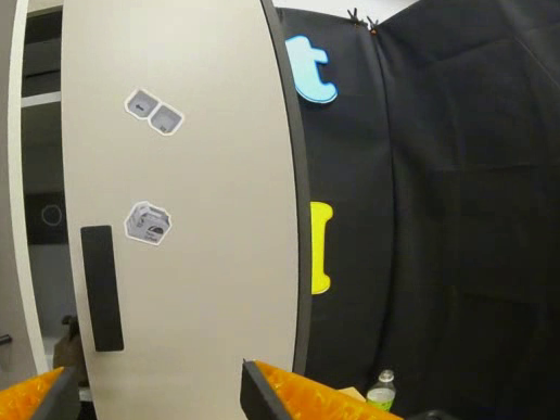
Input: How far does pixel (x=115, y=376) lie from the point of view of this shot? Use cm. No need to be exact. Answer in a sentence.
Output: I'd say 32 cm.
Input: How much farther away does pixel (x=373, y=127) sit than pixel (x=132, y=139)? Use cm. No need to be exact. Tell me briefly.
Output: Just about 90 cm.
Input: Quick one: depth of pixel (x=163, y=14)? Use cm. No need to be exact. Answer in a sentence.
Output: I'd estimate 35 cm.
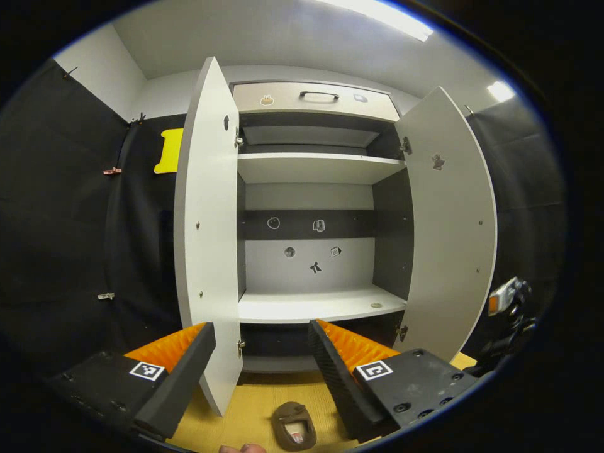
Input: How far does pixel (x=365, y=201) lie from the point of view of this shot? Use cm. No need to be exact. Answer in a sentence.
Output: I'd say 79 cm.
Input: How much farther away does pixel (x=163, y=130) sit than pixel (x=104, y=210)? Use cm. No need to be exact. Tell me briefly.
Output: Just about 22 cm.
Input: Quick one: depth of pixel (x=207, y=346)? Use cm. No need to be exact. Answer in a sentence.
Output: I'd estimate 11 cm.
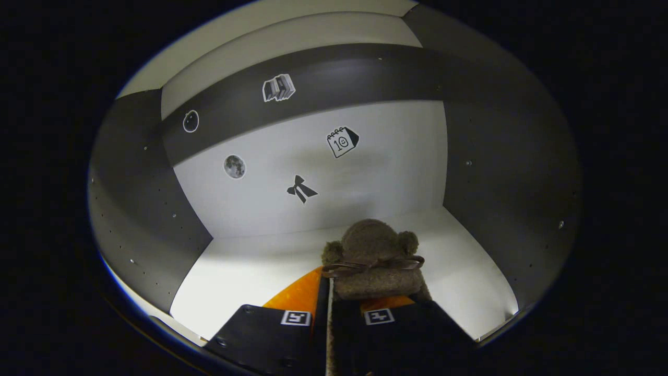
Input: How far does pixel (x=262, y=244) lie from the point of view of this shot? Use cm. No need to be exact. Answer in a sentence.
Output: I'd say 27 cm.
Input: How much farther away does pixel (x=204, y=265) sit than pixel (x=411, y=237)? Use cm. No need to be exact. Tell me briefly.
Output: Just about 10 cm.
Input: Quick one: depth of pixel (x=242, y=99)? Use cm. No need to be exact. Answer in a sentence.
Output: I'd estimate 18 cm.
